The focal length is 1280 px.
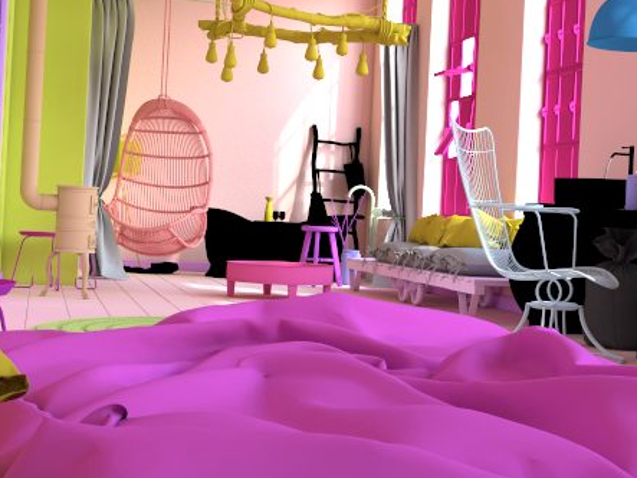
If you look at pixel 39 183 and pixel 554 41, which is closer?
pixel 554 41

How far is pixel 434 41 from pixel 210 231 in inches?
120

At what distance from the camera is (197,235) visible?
10797mm

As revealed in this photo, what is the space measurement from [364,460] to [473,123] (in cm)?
1058

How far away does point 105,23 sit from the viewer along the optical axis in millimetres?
12406

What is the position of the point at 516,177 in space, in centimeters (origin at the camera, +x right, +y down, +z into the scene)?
(161, -49, 1022)

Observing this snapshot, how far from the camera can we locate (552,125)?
10.1 meters

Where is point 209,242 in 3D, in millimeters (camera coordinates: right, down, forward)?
(-1135, 34, 13491)

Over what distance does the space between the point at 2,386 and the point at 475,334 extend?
1.39 m

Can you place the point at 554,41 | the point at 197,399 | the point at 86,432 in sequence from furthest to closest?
1. the point at 554,41
2. the point at 197,399
3. the point at 86,432

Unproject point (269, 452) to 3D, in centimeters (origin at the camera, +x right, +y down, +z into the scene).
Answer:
(-6, 25, 153)

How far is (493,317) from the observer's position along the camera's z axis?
9.42 m

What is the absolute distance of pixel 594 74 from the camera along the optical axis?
8794 mm

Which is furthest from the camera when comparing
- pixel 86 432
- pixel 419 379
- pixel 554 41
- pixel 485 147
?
pixel 485 147

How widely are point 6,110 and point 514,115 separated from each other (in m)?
4.02

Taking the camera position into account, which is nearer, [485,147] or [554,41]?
[554,41]

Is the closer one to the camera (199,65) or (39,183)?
(39,183)

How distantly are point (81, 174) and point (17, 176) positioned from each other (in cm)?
52

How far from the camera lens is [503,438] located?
5.60 feet

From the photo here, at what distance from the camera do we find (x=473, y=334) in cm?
317

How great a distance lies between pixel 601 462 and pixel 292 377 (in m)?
0.65

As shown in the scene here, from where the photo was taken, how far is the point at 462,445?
1.67 meters

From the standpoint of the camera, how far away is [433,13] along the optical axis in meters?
12.7
